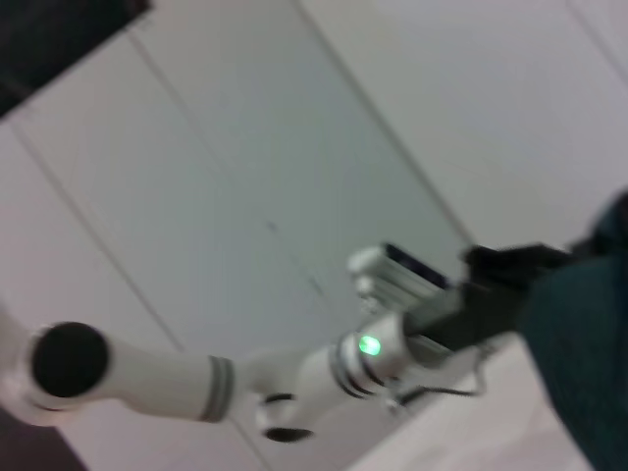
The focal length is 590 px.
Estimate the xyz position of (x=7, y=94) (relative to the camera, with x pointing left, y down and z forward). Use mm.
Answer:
(2329, -1071, 4456)

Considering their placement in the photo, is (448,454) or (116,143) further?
(116,143)

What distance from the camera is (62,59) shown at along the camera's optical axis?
4.492 metres

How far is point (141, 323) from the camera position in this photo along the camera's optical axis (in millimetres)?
1487

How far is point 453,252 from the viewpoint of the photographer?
146.0 cm

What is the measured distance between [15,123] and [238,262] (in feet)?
2.169

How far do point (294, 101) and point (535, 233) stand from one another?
2.250 ft

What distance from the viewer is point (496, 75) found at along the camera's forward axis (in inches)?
33.91

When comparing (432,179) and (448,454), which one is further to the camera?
(432,179)

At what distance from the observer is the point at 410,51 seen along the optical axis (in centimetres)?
104.5

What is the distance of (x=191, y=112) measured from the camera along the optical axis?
1500 millimetres

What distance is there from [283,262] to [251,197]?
182mm

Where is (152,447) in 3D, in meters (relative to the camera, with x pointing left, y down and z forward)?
(0.402, 0.501, 1.431)

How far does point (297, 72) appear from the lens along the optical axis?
1473 millimetres

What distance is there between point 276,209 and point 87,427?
689 millimetres

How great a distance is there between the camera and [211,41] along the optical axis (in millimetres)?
1492

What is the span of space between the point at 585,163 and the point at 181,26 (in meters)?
1.075

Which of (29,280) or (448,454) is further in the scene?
(29,280)

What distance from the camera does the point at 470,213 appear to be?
4.306ft

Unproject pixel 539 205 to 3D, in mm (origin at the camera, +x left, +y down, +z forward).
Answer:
(-366, -55, 1000)

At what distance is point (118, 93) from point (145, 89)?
71 mm
